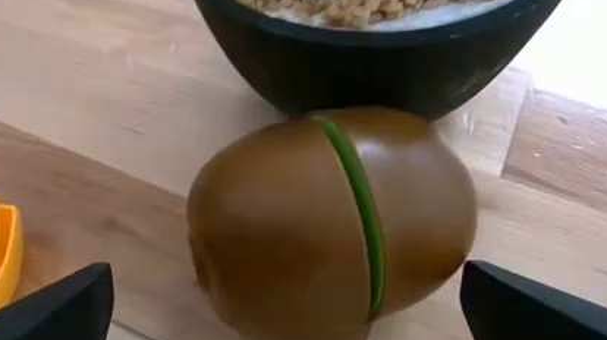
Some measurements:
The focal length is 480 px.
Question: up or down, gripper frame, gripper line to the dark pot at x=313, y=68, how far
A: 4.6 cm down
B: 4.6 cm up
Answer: B

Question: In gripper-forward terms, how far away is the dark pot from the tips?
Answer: 1.3 cm

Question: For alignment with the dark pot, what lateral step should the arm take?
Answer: 0.4 cm to the right

